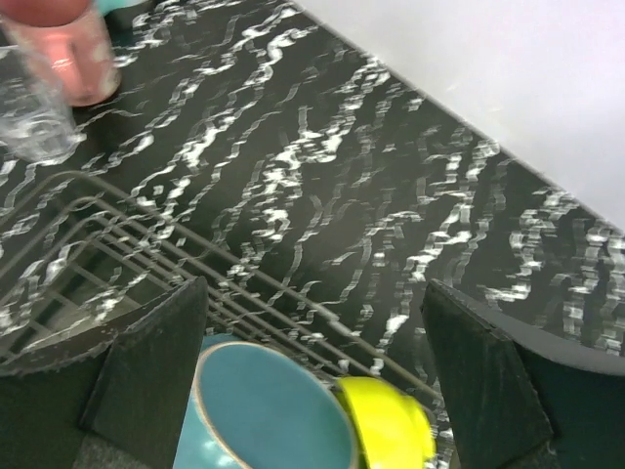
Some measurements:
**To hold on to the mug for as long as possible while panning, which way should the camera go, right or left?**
Left.

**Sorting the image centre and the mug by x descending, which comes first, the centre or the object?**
The centre.

